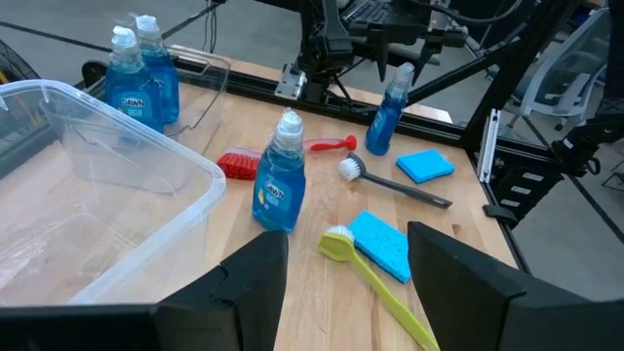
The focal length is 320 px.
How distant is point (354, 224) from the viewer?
0.445 meters

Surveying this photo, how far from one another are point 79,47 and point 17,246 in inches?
113.30

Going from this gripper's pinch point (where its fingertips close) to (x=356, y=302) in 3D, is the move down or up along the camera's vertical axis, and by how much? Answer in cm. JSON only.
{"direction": "down", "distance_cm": 12.7}

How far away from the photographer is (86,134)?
346 mm

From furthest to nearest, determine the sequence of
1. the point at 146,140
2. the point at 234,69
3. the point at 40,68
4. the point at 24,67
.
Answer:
the point at 40,68 > the point at 24,67 > the point at 234,69 > the point at 146,140

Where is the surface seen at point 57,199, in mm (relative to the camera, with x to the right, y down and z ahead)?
(-325, 26, 394)

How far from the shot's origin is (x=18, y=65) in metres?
1.213

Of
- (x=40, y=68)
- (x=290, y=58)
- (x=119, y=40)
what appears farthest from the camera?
(x=290, y=58)

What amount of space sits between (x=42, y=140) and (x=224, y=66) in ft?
1.351

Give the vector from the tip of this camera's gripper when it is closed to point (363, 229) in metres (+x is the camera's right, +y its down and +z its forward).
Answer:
(0.058, 0.052, 0.332)

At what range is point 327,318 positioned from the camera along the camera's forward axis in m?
0.350

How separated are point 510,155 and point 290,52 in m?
2.892

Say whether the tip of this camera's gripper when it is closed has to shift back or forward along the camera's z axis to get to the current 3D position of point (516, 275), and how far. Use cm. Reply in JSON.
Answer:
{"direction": "back", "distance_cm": 4.3}

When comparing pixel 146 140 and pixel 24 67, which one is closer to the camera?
pixel 146 140

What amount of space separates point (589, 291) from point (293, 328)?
80.26 inches

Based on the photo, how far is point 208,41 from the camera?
3.026 metres

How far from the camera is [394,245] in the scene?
0.430 meters

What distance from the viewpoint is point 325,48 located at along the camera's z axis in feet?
1.861

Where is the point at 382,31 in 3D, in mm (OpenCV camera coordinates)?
(106, -229, 488)

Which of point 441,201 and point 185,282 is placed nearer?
point 185,282

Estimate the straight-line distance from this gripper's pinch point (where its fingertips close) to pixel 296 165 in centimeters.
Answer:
25.6

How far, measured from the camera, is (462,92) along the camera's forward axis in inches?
130.40

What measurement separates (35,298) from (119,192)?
0.465ft

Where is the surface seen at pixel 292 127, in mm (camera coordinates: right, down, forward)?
(-23, -55, 336)

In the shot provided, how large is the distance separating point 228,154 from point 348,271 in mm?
249

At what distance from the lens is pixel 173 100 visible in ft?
1.766

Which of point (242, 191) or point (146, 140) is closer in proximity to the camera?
point (146, 140)
